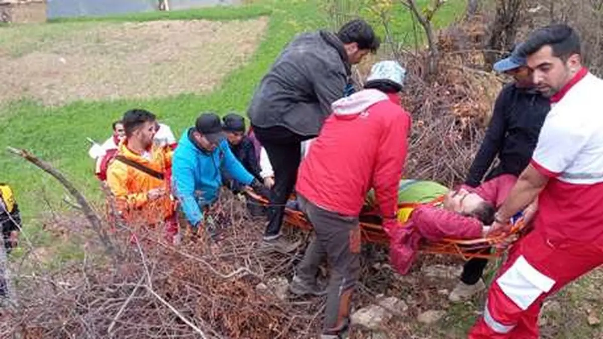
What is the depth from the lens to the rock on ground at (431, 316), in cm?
454.3
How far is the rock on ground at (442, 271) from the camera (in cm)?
503.1
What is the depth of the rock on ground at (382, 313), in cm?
448.0
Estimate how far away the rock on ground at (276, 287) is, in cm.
448.8
